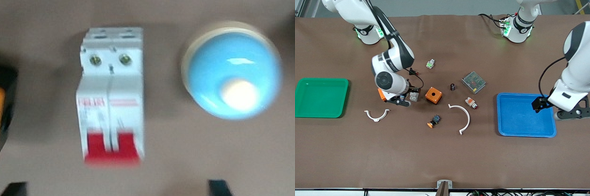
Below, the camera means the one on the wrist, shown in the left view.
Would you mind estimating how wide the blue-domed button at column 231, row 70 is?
Approx. 6.3 centimetres
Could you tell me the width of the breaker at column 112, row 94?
Approx. 3.7 centimetres
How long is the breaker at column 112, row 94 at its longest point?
Approx. 8.8 centimetres
